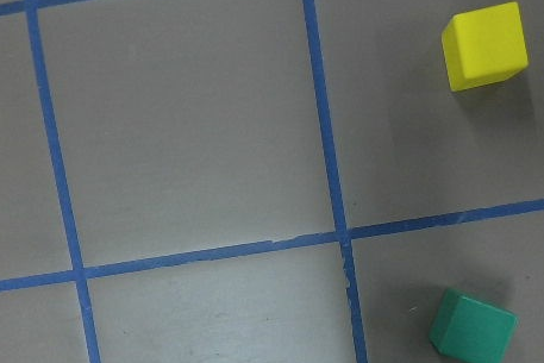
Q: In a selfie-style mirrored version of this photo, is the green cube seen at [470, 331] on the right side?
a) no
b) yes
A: a
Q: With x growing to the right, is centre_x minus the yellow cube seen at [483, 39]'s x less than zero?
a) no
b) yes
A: b
